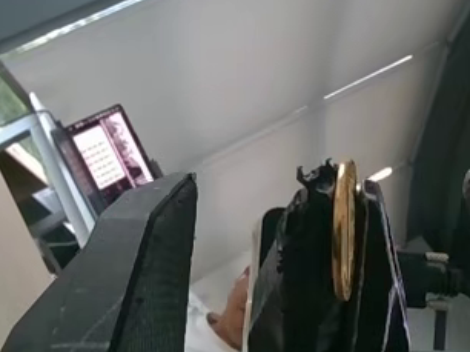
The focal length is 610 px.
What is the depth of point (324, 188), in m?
0.122
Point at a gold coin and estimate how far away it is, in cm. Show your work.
Pixel: (343, 217)
Opposite edges: (340, 298), (346, 162)
Size in pixels = √((346 - 340)² + (298 - 162)²) = 136 px
Actual size ≈ 2.6 cm
Distance = focal length · actual size / size in pixels = 610 · 2.6 / 136 = 11.7 cm
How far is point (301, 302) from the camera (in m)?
0.118
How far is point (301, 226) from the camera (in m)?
0.118
